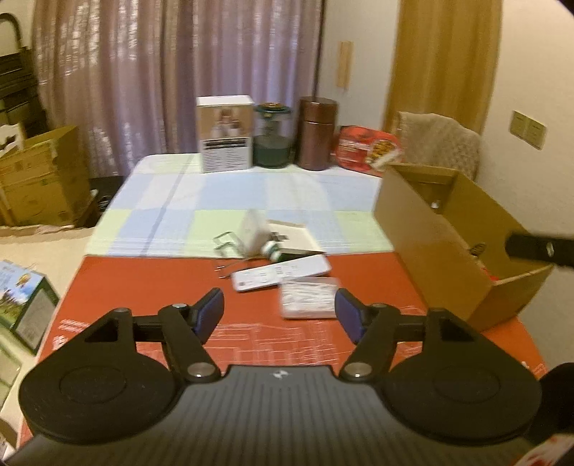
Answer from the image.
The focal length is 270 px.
How far is the point at column 185, row 353 from me, looking through this camera in cm?
=> 6.7
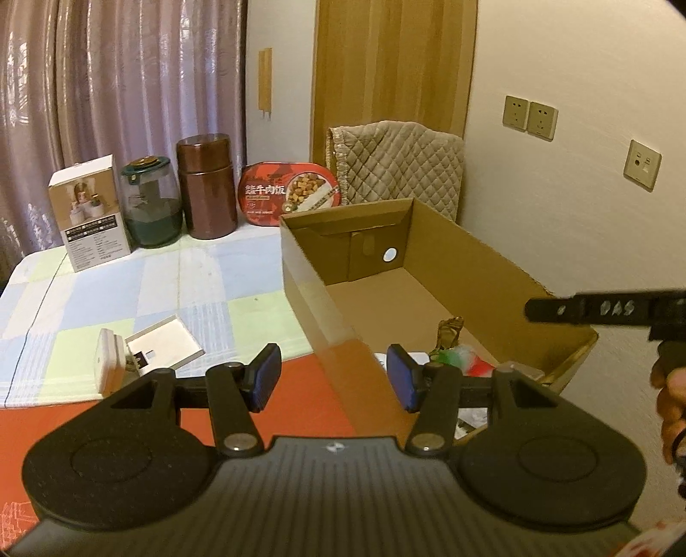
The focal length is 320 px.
How far is the point at column 160, row 134 from me, looking through this camera in cm?
=> 115.9
